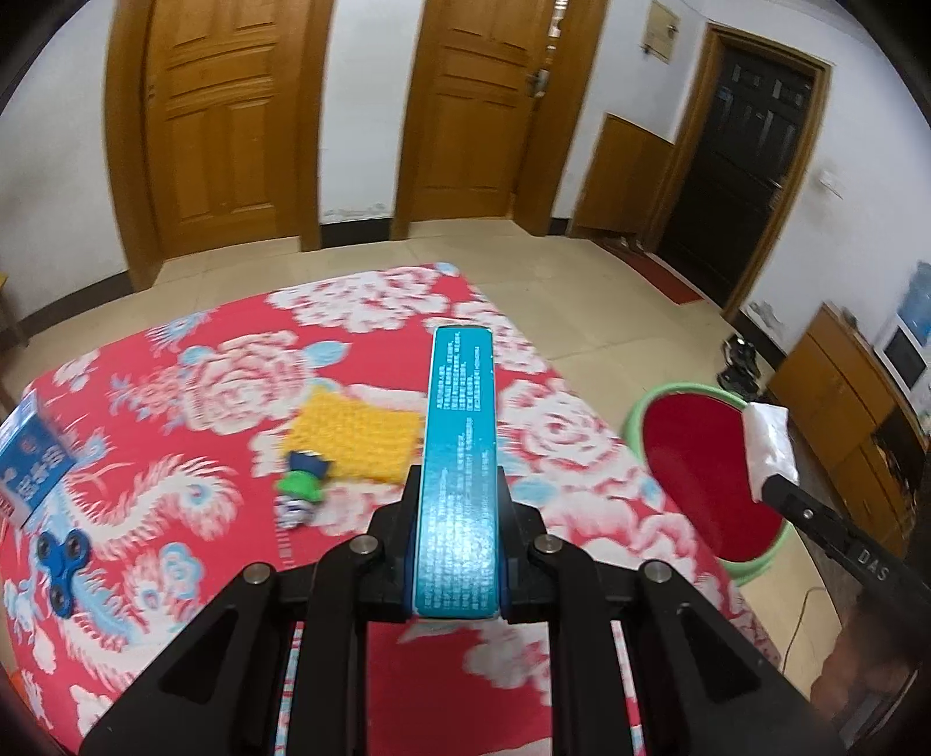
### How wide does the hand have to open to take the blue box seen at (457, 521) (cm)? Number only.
1.8

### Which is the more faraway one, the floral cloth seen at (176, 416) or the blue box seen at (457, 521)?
floral cloth

